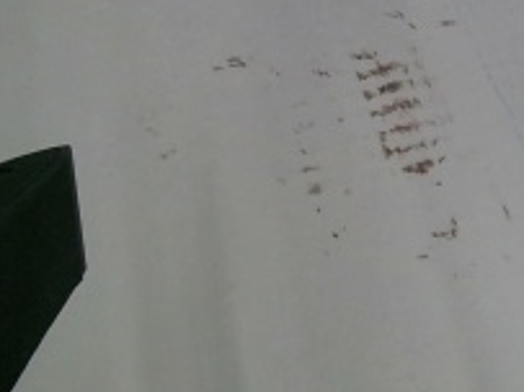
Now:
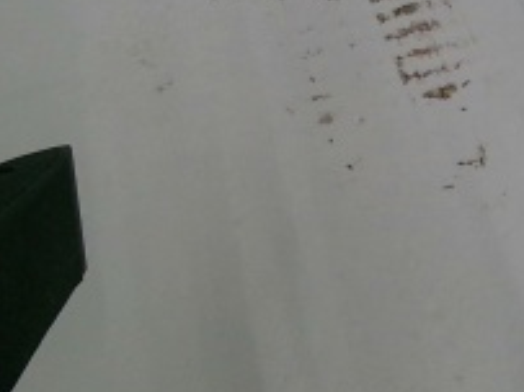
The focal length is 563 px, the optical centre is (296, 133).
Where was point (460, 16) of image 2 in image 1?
[439, 96]
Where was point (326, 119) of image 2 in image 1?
[315, 190]
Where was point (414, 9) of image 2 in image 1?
[397, 87]
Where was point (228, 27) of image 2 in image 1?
[228, 98]
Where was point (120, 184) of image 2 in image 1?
[124, 246]
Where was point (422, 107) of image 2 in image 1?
[402, 180]
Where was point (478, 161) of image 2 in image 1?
[450, 233]
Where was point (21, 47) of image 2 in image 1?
[36, 112]
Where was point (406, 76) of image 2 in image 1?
[388, 150]
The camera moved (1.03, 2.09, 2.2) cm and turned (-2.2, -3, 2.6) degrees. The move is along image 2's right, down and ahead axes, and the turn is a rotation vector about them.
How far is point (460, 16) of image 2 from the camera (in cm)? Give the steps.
Same point in image 1: (439, 96)
Lens distortion: small
Corrected for the turn = (439, 96) rotated by (2.2, 3, -2.6) degrees = (469, 66)
Shift in y = 66 − 16 = 50 px
Pixels from centre = 66 − 133 = -67 px
Depth = (focal length × move down − pixels from centre × move ahead) ÷ shift = (563 × 2.09 − (-67) × 2.2) ÷ 50 = (1176.67 − (-147.4)) ÷ 50 = 1324.07 ÷ 50 = 26.5 cm
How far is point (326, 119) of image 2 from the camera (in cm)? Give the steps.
Same point in image 1: (315, 190)
Lens distortion: small
Corrected for the turn = (315, 190) rotated by (2.2, 3, -2.6) degrees = (347, 167)
Shift in y = 167 − 119 = 48 px
Pixels from centre = 167 − 133 = 34 px
Depth = (focal length × move down − pixels from centre × move ahead) ÷ shift = (563 × 2.09 − 34 × 2.2) ÷ 48 = (1176.67 − 74.8) ÷ 48 = 1101.87 ÷ 48 = 23.0 cm
